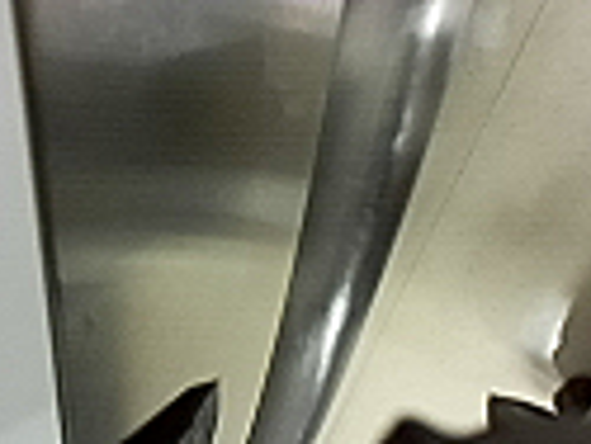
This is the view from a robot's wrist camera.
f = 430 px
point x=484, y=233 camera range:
843 mm
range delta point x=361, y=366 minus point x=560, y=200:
286 mm
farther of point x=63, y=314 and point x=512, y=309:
point x=512, y=309
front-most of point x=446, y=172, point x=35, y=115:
point x=35, y=115
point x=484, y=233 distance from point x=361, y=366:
449 mm
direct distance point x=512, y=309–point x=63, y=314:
920 mm
